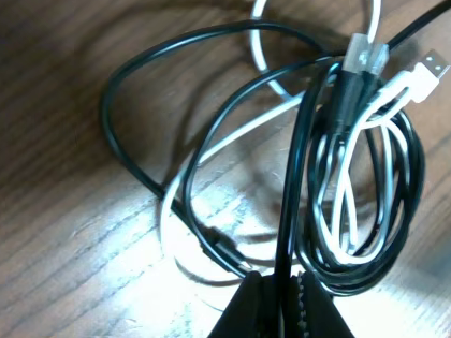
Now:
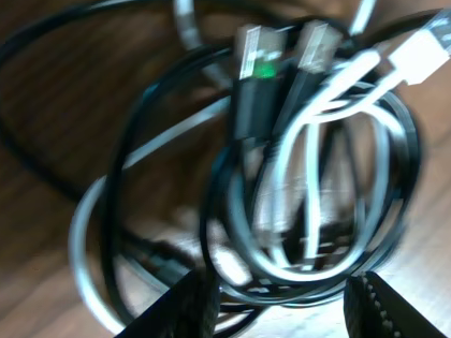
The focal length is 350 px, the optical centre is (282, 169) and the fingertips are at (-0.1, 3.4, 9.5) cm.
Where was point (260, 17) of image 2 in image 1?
[310, 47]
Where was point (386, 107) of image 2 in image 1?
[397, 123]
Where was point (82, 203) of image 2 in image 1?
[165, 197]
